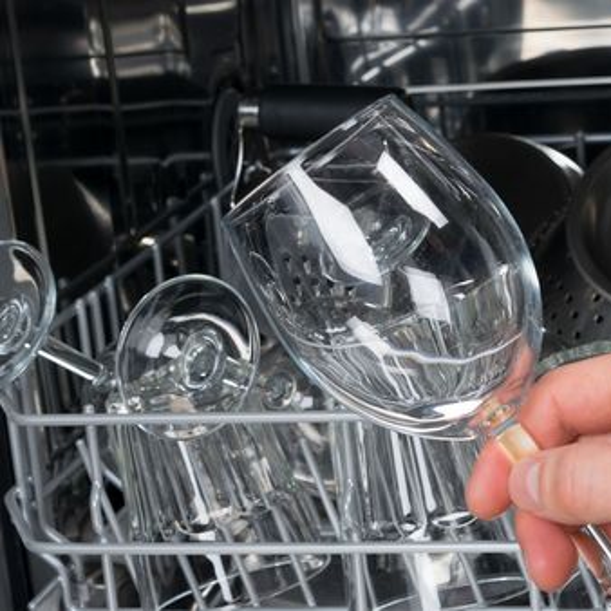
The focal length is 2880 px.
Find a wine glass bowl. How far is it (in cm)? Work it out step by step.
Pixel: (391, 272)
Opposite edges: (304, 152), (485, 398)
Size in pixels = √((485 - 304)² + (398 - 152)²) = 305 px
Actual size ≈ 10.8 cm
Depth = focal length · actual size / size in pixels = 2880 · 10.8 / 305 = 102.0 cm
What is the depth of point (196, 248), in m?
1.450
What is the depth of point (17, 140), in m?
1.245
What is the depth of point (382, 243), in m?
1.014
